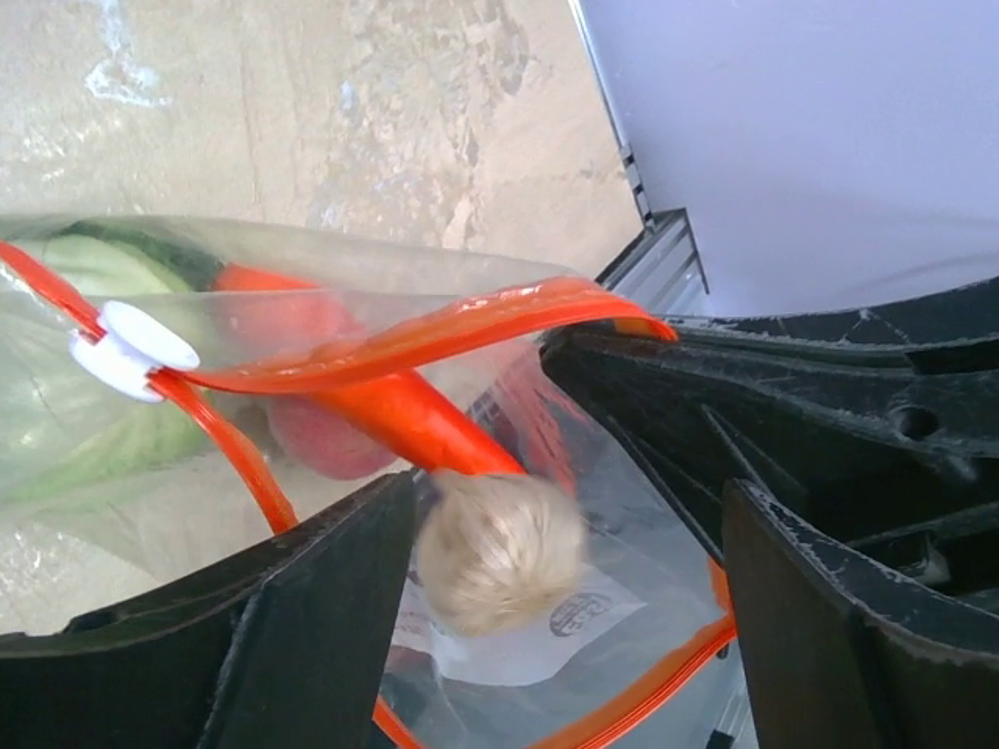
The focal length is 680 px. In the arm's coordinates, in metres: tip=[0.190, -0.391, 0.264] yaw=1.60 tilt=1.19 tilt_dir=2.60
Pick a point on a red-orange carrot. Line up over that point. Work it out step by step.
Red-orange carrot: at (400, 412)
Spot straight below the gripper: (130, 447)
Error right in the picture: about -0.010 m, after correcting for the viewing angle (in raw pixels, the point is right of the landing spot)
Error up in the picture: about 0.016 m
Picture right, in the arm's axes = (cos(yaw), sin(yaw)) = (cos(1.60), sin(1.60)) = (-0.029, 1.000)
Picture up, in the arm's axes = (-sin(yaw), cos(yaw)) = (-1.000, -0.029)
Move = error right * picture right + error up * picture up = -0.010 * (-0.029, 1.000) + 0.016 * (-1.000, -0.029) = (-0.016, -0.010) m
Target = tip + move = (0.190, -0.391) + (-0.016, -0.010) = (0.174, -0.401) m
Distance to move = sqrt((-0.016)^2 + (-0.010)^2) = 0.019 m
Lined up already (within 0.02 m)? 0.019 < 0.02, so yes
